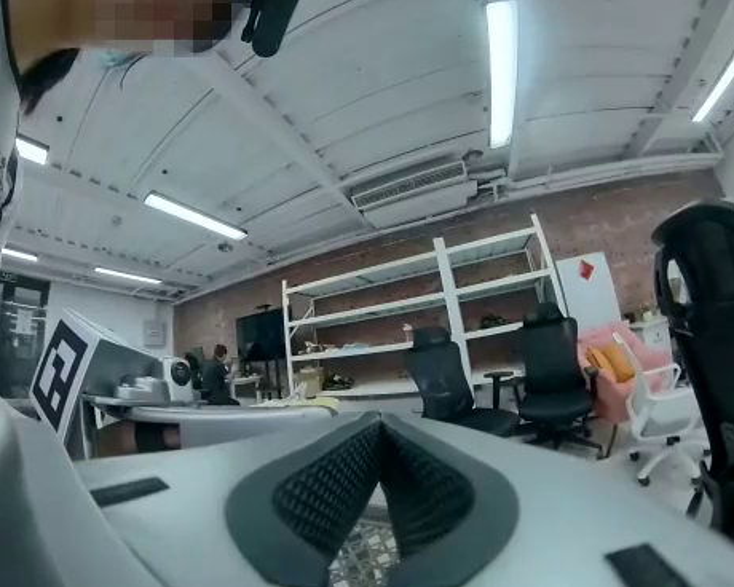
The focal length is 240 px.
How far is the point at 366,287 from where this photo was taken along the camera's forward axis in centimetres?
295.0

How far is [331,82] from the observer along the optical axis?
129.7 cm

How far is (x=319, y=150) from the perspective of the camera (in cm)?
192.5

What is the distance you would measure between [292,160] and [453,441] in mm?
2405

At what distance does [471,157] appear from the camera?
5.644 ft

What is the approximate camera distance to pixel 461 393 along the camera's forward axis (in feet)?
4.924

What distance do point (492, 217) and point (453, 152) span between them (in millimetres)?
927

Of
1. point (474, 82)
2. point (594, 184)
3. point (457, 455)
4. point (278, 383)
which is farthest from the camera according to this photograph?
point (278, 383)

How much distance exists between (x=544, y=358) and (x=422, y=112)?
2.113 m

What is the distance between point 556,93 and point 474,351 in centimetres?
253.6

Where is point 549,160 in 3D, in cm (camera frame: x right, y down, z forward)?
(210.6, -156.1, 212.6)

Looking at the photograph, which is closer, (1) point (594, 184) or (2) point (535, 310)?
(2) point (535, 310)

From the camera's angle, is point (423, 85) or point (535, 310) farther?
point (535, 310)

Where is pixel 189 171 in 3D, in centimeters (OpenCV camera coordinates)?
(-167.9, -112.3, 183.6)

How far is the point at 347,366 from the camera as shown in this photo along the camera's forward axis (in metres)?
2.728

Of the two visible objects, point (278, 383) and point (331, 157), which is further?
point (278, 383)

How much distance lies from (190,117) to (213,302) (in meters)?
3.697

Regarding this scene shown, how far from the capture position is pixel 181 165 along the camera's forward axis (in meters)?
1.738

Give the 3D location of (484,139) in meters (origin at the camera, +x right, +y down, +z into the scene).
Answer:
(1.090, -1.462, 1.875)

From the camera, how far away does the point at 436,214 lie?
8.865 feet

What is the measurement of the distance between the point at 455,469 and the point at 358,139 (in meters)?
2.253

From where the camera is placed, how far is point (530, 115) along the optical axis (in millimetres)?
1580

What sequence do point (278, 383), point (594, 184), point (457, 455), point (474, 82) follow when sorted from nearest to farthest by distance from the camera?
1. point (457, 455)
2. point (474, 82)
3. point (594, 184)
4. point (278, 383)
